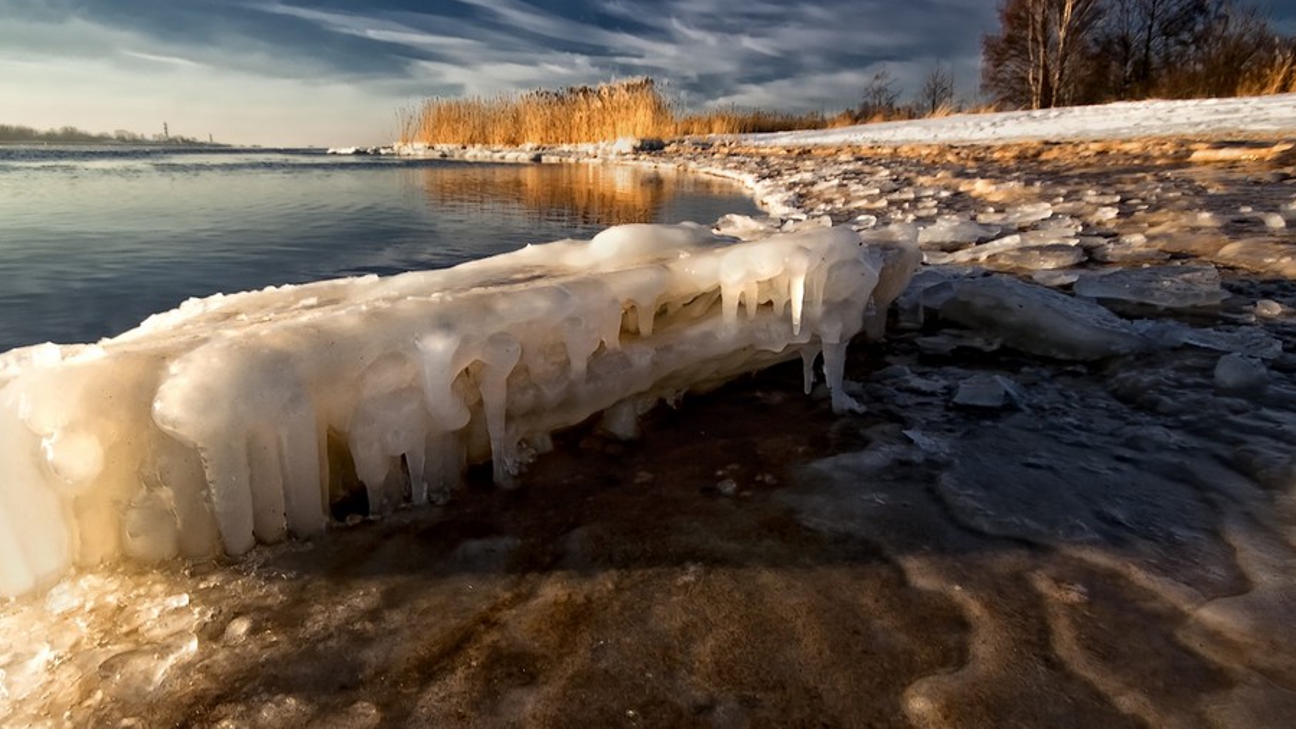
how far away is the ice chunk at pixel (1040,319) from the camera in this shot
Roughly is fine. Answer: I'd say 224 centimeters.
